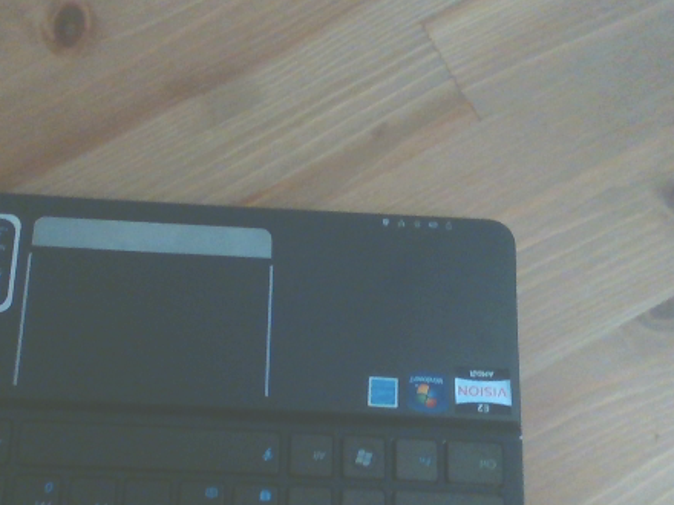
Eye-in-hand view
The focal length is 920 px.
Point to the touchpad.
143,312

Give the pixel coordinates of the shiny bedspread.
I don't see any shiny bedspread in this image.

Estimate the camera's range to pixel 121,25. (Unit: cm) Answer in a sentence.
From the viewpoint of this photo, pixel 121,25 is 35.8 centimeters away.

